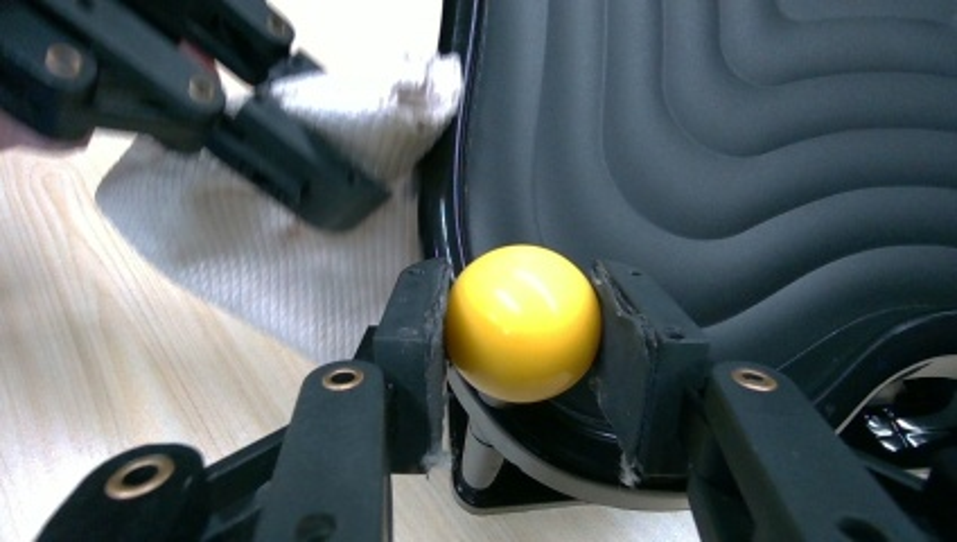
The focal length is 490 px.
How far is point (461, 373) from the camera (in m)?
0.097
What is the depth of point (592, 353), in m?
0.095
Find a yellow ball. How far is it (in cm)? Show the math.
Pixel: (522, 317)
Opposite edges: (522, 247), (522, 400)
Apparent size = 400 - 247 = 153 px
Physical size: about 3.0 cm
Depth = focal length * physical size / apparent size = 490 * 3.0 / 153 = 9.6 cm
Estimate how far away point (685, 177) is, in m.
0.160
